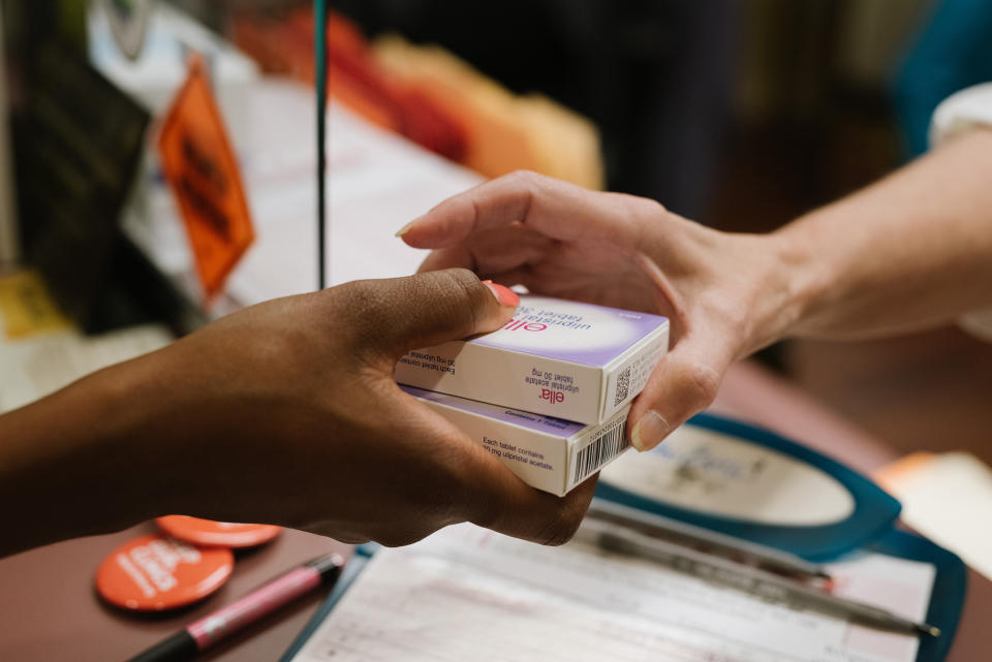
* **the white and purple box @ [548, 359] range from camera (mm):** 367
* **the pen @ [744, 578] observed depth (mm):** 435
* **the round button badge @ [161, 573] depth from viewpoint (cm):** 43
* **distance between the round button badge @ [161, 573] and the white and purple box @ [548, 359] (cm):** 16
